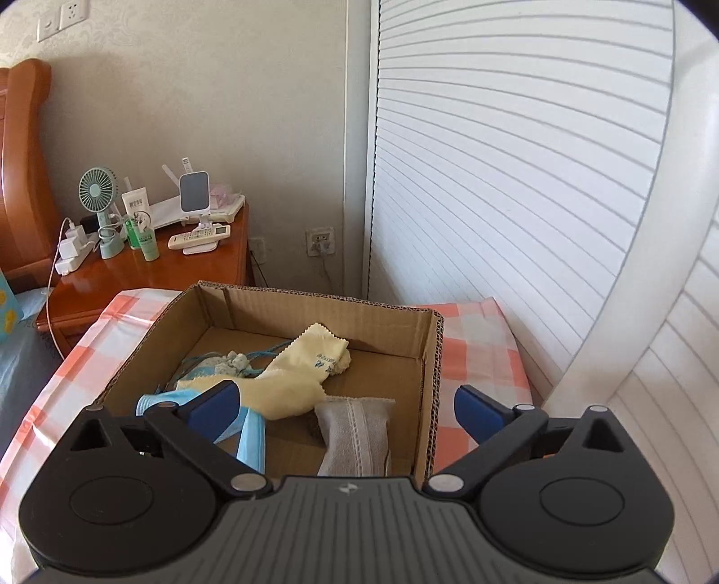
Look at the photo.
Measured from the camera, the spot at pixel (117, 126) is 24.6in away.
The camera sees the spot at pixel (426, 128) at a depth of 20.0in.
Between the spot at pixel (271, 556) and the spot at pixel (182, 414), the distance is 2.6in.
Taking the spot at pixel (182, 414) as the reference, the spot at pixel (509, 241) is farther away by 10.8in.
